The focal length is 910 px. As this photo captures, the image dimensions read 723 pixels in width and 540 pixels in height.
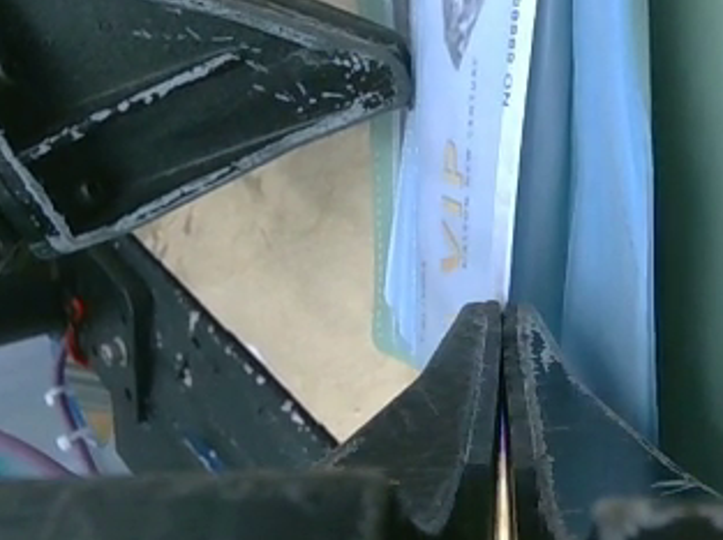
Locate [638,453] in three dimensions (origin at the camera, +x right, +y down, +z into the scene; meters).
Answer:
(0.026, 0.018, 0.085)

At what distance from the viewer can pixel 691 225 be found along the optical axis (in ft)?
0.402

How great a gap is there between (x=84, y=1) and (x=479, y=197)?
0.087m

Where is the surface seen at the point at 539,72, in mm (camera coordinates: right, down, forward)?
(28, -31, 139)

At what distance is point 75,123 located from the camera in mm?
197

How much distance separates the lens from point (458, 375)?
0.364 feet

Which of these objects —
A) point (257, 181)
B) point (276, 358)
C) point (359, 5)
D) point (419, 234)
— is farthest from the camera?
point (276, 358)

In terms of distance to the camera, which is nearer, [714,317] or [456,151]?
[714,317]

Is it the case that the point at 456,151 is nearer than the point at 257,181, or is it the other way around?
the point at 456,151

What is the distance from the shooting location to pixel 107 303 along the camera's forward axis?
423 mm

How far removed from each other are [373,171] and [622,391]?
0.111 meters

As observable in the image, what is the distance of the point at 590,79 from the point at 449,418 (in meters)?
0.060

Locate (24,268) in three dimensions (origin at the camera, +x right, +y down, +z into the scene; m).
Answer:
(-0.152, -0.001, 0.445)

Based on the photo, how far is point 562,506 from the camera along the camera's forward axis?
2.84 inches

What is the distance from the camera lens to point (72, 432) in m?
0.536

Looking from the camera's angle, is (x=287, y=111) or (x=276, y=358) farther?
(x=276, y=358)

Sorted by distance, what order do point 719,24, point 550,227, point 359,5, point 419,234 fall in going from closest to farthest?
point 719,24 < point 550,227 < point 419,234 < point 359,5

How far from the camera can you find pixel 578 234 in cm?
13.8

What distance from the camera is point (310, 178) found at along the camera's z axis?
27.0 centimetres

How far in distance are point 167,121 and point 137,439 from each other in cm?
28.5

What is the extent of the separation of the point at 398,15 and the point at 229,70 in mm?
38

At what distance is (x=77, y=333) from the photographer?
18.44 inches

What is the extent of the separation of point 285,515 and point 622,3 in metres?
0.102
